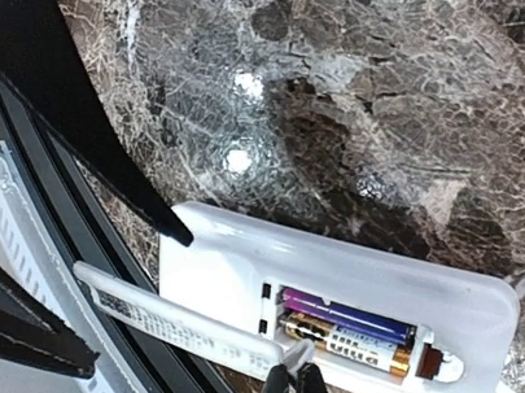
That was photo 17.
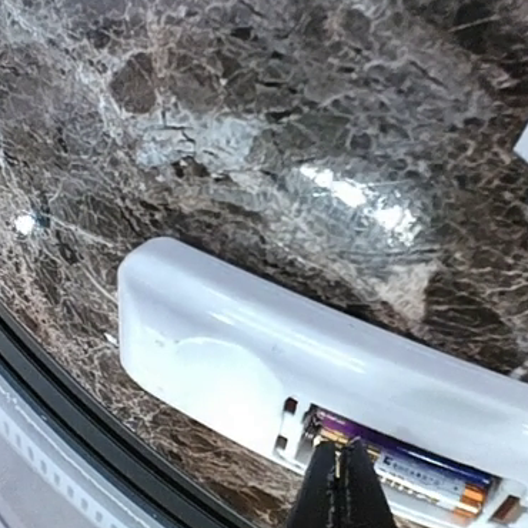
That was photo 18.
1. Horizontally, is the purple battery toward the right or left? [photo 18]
right
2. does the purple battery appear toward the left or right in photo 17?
right
